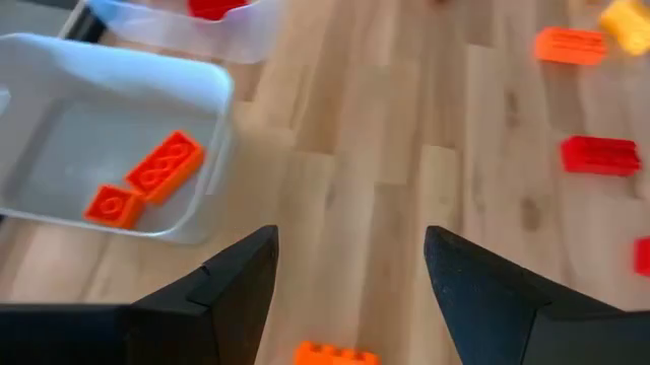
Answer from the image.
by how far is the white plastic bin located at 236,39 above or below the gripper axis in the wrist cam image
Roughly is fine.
up 3 inches

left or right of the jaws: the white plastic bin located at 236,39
left

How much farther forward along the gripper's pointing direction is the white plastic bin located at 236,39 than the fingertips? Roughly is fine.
~10 inches

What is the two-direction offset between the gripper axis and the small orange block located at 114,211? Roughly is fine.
left 7 inches / down 2 inches

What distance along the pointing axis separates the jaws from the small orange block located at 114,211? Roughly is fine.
~6 inches

